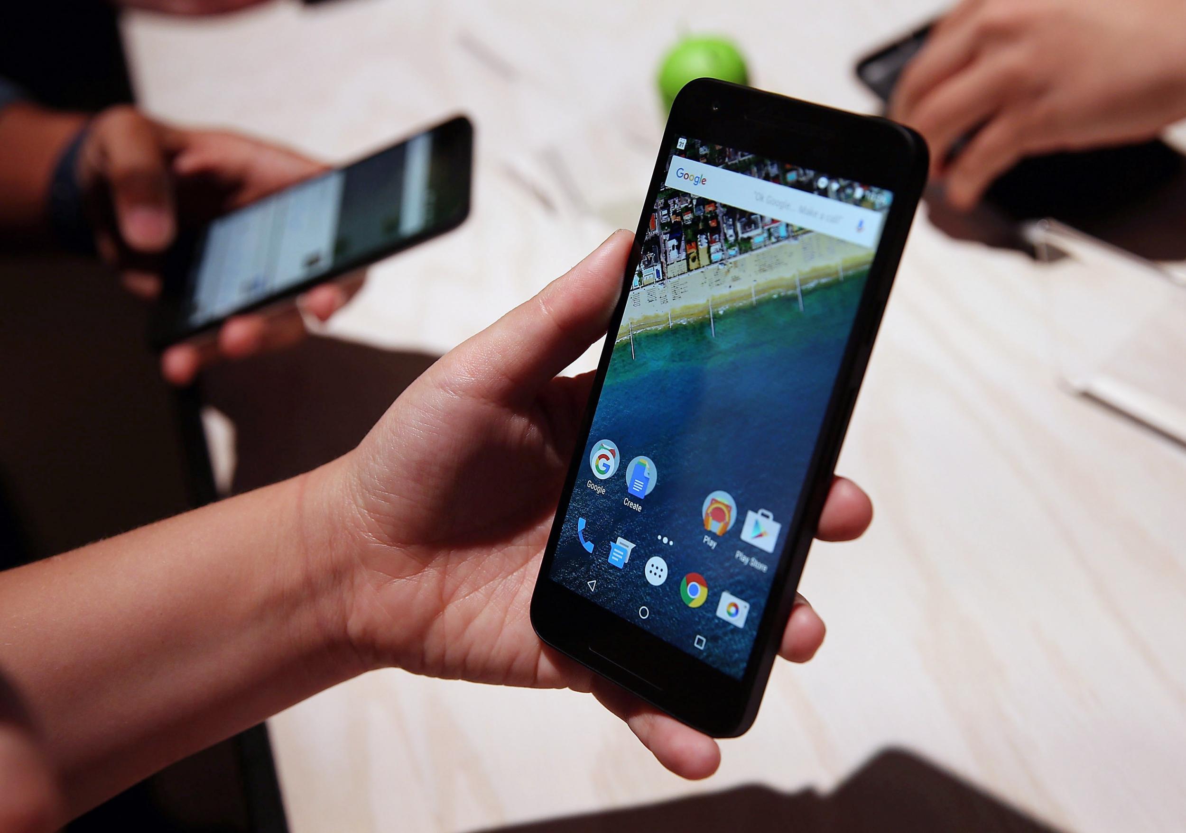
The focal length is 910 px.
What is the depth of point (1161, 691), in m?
0.25
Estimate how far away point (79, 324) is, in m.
0.48
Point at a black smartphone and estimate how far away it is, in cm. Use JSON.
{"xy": [726, 396], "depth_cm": 22.5}
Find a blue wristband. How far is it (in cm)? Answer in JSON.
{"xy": [70, 200], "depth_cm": 38.7}
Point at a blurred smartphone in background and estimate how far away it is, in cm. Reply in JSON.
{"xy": [317, 233], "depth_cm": 32.1}
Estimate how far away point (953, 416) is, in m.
0.29
